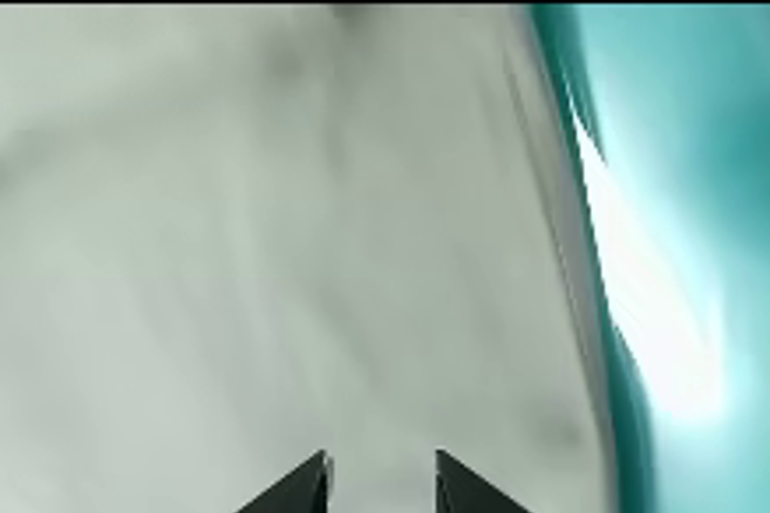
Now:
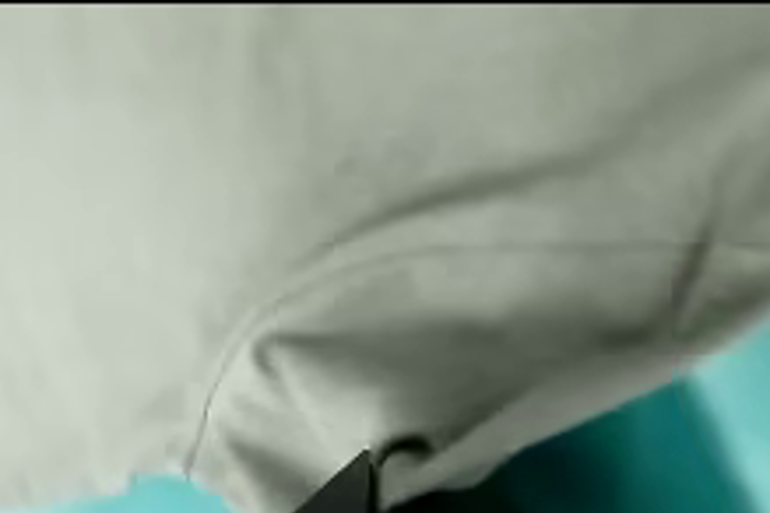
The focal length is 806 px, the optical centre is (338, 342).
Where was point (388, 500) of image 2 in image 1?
on the gripper
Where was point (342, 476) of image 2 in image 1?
on the gripper
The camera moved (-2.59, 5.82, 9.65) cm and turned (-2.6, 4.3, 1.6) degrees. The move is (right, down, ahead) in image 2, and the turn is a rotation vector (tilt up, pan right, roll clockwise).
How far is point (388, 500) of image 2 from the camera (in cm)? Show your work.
Same point in image 1: it moves with the camera, so can't triangulate
Depth ~ 16.7 cm
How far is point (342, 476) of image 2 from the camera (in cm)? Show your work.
Same point in image 1: it moves with the camera, so can't triangulate
Depth ~ 17.8 cm
